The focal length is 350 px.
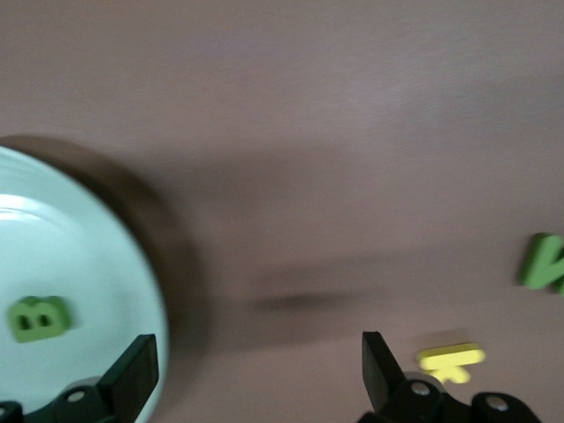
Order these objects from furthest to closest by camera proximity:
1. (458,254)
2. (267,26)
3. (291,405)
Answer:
(291,405)
(458,254)
(267,26)

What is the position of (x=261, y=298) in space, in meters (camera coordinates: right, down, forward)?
(-0.012, 0.051, 0.203)

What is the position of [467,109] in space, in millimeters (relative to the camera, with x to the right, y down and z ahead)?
(96, -53, 178)

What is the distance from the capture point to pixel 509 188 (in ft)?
0.611

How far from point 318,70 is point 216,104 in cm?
5.5

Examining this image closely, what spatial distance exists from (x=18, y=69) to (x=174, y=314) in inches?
6.12

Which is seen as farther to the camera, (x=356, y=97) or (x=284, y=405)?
(x=284, y=405)

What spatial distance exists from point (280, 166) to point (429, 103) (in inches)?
3.28

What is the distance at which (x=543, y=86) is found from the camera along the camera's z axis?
17.5 cm

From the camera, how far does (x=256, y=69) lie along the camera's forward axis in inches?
6.96

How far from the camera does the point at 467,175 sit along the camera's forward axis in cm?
18.5

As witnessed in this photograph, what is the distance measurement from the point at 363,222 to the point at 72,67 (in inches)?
6.85

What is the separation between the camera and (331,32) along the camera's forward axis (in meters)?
0.172

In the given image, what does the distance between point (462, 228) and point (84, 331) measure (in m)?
0.225

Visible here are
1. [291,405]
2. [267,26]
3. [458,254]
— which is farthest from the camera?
[291,405]

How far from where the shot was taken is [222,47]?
0.574 feet

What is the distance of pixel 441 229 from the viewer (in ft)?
0.629

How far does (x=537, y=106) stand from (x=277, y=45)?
137 mm

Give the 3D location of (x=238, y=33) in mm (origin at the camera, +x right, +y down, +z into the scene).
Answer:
(-22, -89, 173)

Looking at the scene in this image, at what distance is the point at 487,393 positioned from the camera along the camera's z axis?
0.100m

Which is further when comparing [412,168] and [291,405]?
[291,405]

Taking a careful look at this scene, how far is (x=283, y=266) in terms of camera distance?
0.198 meters

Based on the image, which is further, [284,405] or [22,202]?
[284,405]
